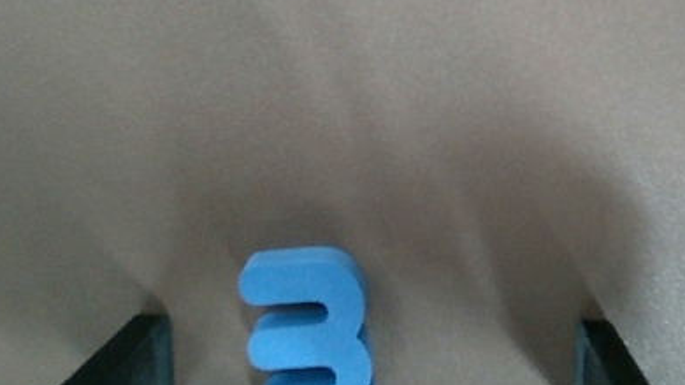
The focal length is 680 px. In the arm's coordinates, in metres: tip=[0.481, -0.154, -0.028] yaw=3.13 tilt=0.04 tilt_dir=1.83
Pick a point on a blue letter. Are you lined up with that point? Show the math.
Blue letter: pixel (310, 341)
Spot straight below the gripper: (375, 349)
Gap right in the image ≈ -0.011 m
Gap up in the image ≈ 0.017 m
Image right, in the arm's axes = (cos(yaw), sin(yaw)) = (cos(3.13), sin(3.13)) = (-1.000, 0.012)
Image up, in the arm's axes = (-sin(yaw), cos(yaw)) = (-0.012, -1.000)
Move = gap right * image right + gap up * image up = -0.011 * (-1.000, 0.012) + 0.017 * (-0.012, -1.000) = (0.011, -0.017) m
Goal = tip + move = (0.481, -0.154) + (0.011, -0.017) = (0.492, -0.171) m
Distance to move = sqrt(0.011^2 + (-0.017)^2) = 0.02025 m
Lined up (within 0.02 m)? 0.02025 >= 0.02, so no
